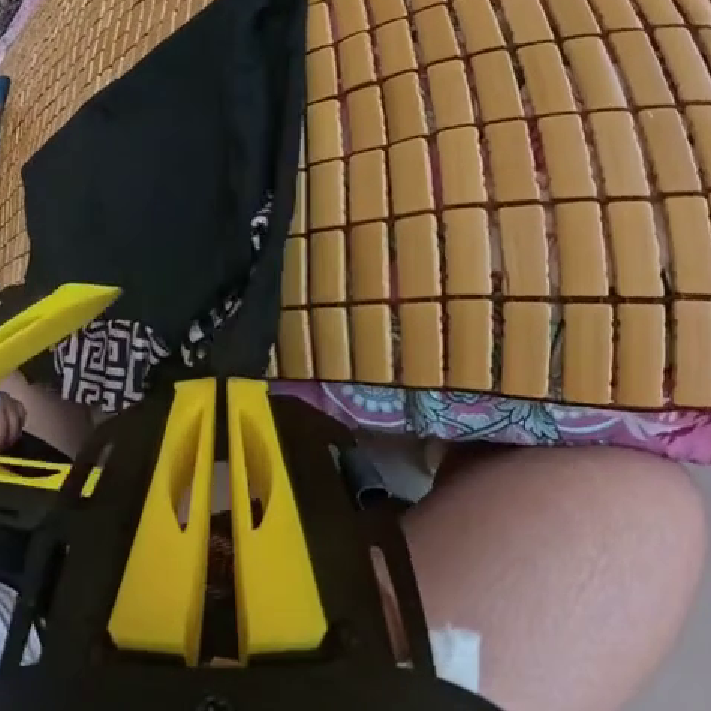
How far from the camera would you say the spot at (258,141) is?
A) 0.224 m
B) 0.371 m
A)
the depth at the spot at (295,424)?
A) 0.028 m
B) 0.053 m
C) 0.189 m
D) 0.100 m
D)
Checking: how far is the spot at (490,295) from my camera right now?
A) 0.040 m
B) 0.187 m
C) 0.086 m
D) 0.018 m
B)
